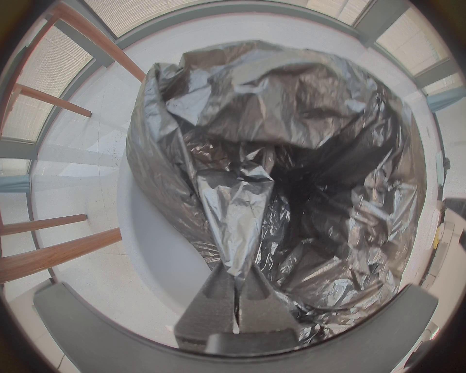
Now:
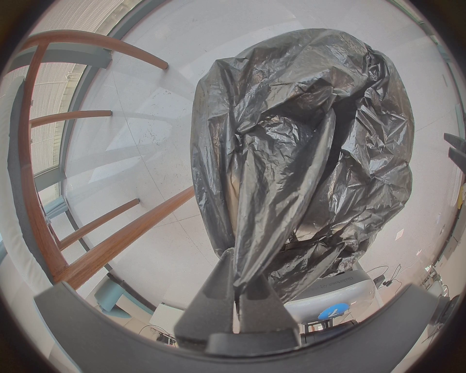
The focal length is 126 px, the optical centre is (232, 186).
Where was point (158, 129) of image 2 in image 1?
[121, 147]
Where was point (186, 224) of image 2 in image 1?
[127, 260]
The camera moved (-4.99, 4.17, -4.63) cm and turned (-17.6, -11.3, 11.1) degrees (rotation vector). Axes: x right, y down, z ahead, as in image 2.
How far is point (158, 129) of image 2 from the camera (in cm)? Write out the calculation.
In image 1: (121, 147)
Lens distortion: too large to triangulate
Depth ≈ 35.7 cm
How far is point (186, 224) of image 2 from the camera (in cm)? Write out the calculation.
In image 1: (127, 260)
Lens distortion: too large to triangulate
Depth ≈ 48.9 cm
